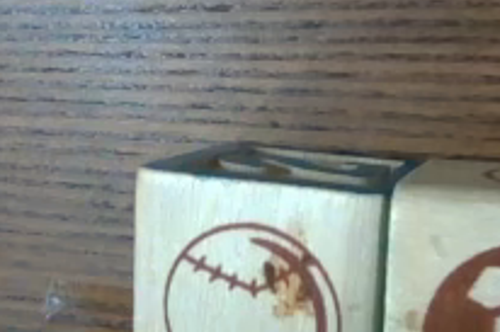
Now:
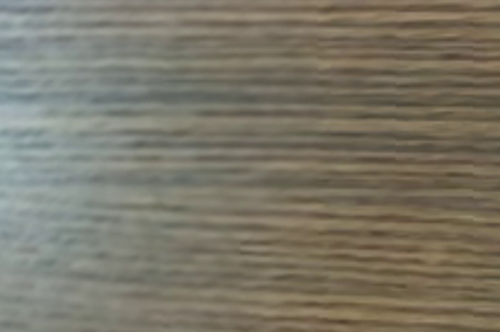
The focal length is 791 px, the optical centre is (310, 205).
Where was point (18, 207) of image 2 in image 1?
out of view
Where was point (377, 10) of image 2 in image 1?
out of view
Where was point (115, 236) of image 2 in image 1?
out of view
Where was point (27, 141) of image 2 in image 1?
out of view
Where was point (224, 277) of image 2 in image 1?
out of view
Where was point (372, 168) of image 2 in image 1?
out of view
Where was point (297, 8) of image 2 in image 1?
out of view
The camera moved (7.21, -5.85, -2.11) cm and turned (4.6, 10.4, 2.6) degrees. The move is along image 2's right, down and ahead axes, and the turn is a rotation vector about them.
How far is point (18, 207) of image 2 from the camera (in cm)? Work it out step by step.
Match in image 1: out of view, so can't triangulate
Depth by eye ≈ 12.0 cm
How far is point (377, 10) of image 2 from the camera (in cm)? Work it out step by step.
Match in image 1: out of view, so can't triangulate
Depth by eye ≈ 11.1 cm
